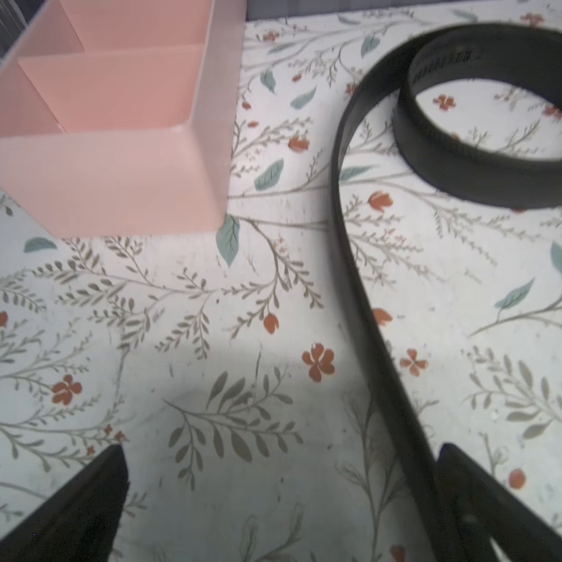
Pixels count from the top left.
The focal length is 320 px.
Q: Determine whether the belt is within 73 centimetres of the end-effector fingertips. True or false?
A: True
